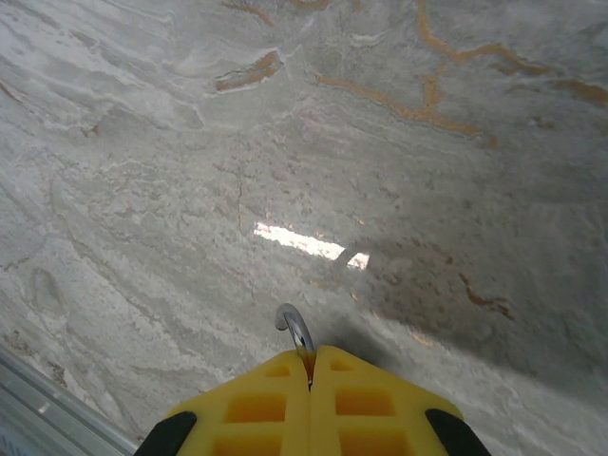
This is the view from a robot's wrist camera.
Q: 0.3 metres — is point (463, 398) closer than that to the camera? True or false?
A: True.
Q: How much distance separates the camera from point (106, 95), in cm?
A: 13.7 centimetres.
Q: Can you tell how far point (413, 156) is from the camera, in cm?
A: 9.2 centimetres.
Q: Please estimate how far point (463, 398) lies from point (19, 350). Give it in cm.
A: 28.3 centimetres.
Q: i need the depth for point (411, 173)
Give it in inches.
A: 3.7 inches.
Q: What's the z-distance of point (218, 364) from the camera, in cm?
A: 15.1 centimetres.
